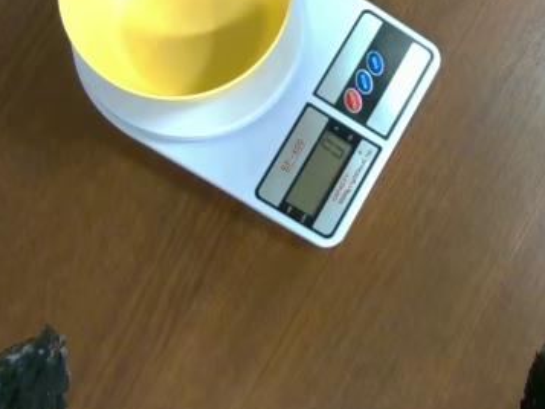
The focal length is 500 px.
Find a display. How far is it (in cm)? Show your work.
Position in the image: (332, 150)
Edges: (299, 208), (340, 138)
Size in the image = sqrt((340 - 299)^2 + (208 - 138)^2) = 81 px
True size ≈ 5.1 cm
Depth = focal length * true size / size in the image = 500 * 5.1 / 81 = 31.5 cm
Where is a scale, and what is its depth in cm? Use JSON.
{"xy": [289, 141], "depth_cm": 30.9}
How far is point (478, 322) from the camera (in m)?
0.321
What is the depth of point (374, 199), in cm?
32.9
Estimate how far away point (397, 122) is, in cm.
32.0
